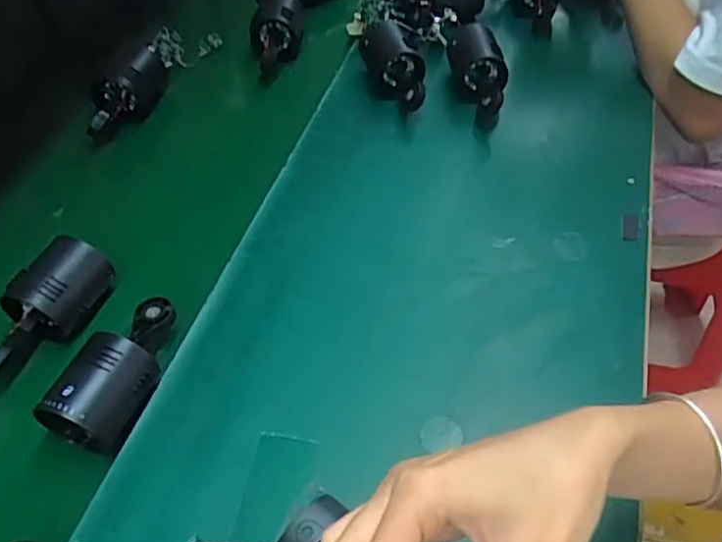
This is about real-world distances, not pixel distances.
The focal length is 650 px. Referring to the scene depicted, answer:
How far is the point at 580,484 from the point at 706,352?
0.97 m

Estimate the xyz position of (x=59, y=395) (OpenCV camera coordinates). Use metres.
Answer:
(-0.197, 0.081, 0.436)

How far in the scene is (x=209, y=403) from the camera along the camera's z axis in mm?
476

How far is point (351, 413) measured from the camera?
1.517ft

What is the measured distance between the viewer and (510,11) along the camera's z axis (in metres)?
0.84

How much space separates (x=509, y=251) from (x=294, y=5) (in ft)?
1.39

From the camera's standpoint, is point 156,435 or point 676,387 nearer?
point 156,435

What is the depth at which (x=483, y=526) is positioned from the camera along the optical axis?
0.24 metres

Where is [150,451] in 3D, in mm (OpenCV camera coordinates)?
(-144, 124, 455)

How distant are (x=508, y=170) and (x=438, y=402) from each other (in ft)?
0.85

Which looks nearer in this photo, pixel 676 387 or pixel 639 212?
pixel 639 212

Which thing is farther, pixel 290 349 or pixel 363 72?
pixel 363 72

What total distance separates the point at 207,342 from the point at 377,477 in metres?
0.17

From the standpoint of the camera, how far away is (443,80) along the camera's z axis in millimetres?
713

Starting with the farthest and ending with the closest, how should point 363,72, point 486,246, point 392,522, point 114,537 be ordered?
point 363,72
point 486,246
point 114,537
point 392,522

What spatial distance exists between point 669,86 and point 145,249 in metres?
0.83

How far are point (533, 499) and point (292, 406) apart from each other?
251 millimetres

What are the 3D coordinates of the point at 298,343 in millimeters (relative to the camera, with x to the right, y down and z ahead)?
(-47, 55, 500)

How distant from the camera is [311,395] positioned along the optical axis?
18.62 inches

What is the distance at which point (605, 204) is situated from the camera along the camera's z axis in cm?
59.1

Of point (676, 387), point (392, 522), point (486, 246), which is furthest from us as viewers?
point (676, 387)

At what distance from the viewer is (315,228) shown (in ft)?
1.92

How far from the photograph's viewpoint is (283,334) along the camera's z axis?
0.51m
